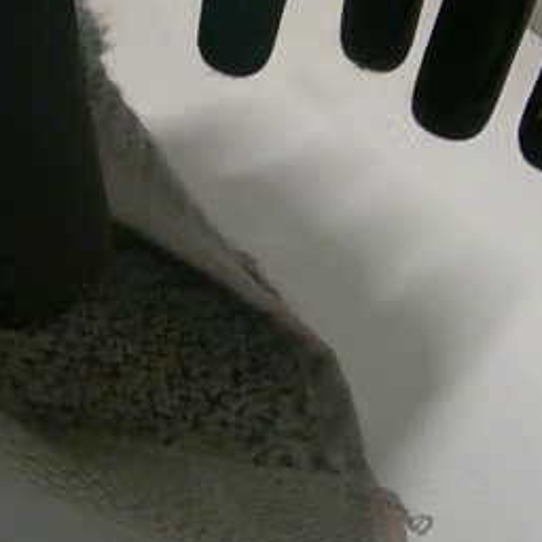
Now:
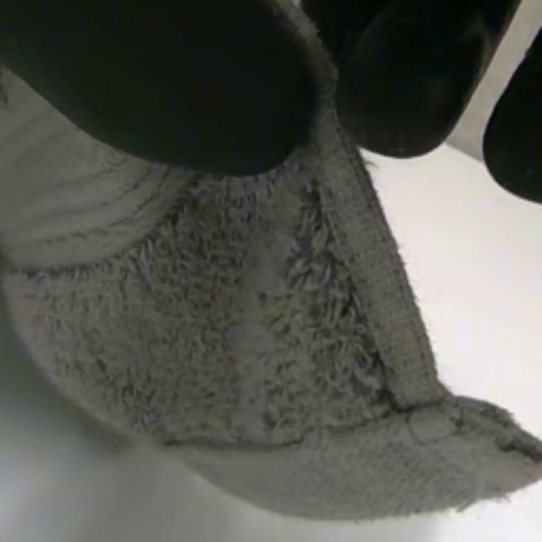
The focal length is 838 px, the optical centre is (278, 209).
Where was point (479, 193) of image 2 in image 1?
out of view
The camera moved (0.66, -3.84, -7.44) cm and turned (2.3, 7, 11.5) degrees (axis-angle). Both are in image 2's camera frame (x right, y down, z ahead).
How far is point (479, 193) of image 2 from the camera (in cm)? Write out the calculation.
Same point in image 1: out of view, so can't triangulate
Depth ≈ 57.0 cm
